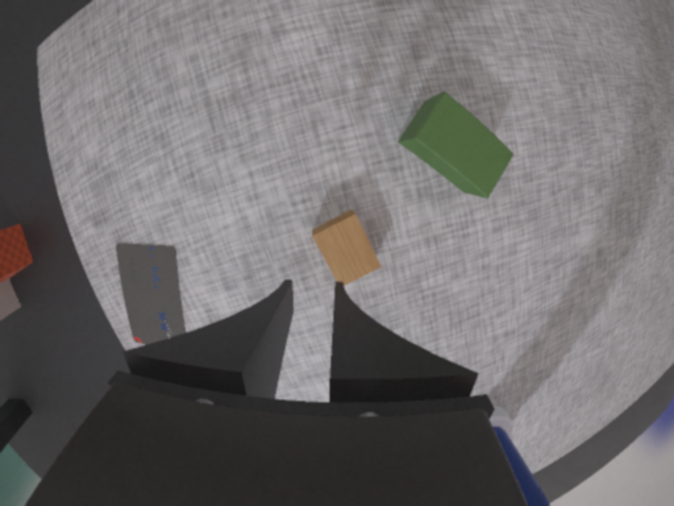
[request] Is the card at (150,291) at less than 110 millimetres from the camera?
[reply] no
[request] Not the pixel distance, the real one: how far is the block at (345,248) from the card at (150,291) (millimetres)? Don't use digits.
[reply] one hundred forty-eight millimetres
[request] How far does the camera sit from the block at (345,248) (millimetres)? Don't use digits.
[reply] one hundred seventy-four millimetres
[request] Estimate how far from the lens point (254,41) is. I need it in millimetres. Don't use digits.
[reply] one hundred fifty millimetres
